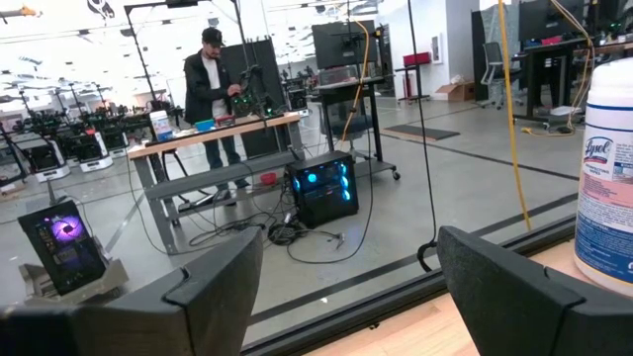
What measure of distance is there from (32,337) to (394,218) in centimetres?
207.2

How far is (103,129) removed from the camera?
399.1 centimetres

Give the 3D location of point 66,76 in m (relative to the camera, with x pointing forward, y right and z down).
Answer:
(3.727, -2.973, -1.235)

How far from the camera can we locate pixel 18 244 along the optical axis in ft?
8.293

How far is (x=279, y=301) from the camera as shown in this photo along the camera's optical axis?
4.918 ft

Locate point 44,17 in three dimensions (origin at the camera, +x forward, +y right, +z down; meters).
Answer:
(3.484, -3.022, -1.803)

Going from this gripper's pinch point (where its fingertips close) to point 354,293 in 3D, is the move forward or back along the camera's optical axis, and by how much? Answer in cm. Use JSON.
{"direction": "forward", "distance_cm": 134.5}

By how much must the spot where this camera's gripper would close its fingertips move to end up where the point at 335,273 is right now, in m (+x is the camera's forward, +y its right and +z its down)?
(1.499, 0.073, 0.443)

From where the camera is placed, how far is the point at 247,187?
2784mm

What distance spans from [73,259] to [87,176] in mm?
3024

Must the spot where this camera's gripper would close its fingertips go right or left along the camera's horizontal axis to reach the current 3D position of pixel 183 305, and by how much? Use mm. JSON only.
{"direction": "left", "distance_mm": 35}

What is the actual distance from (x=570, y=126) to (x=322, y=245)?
8.665ft

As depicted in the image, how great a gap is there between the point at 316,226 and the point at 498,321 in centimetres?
208.3

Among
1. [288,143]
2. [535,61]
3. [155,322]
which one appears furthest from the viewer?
[535,61]

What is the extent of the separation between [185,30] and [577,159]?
3.949m

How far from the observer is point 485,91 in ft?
14.147

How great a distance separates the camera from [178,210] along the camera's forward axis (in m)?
2.406

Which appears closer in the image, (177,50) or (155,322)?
(155,322)

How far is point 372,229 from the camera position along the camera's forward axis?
6.357ft

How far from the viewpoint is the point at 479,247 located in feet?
0.281

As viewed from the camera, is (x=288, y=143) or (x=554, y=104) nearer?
(x=288, y=143)

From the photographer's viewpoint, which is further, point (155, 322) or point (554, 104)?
point (554, 104)

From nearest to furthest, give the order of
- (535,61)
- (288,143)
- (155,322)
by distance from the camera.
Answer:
1. (155,322)
2. (288,143)
3. (535,61)

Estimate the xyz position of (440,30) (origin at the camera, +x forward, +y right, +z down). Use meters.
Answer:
(4.430, 1.692, -2.109)

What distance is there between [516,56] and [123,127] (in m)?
4.521

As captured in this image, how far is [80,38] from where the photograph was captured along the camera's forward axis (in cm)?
361.8

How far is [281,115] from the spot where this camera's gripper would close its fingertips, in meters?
1.810
